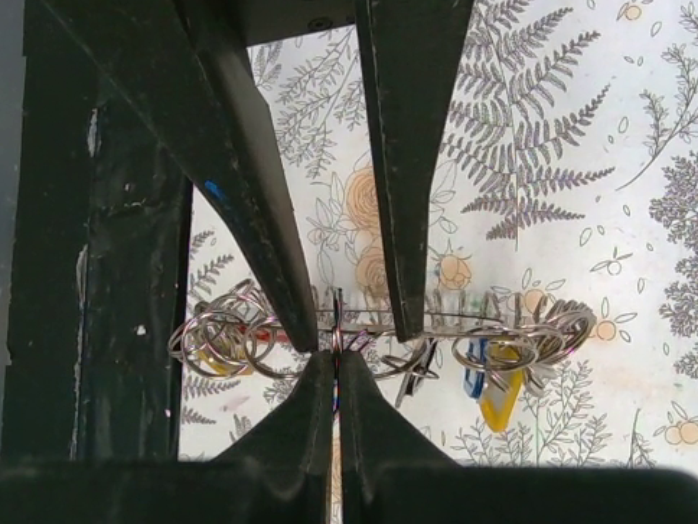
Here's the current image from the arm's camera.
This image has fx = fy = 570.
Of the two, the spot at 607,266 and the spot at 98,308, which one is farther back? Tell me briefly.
That's the spot at 98,308.
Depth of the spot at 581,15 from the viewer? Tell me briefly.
About 301 millimetres from the camera.
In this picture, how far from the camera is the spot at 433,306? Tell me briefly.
It's 301 millimetres away.
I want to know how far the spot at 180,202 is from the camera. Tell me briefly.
About 343 millimetres.
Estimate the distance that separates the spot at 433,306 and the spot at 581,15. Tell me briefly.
Best guess: 171 millimetres.
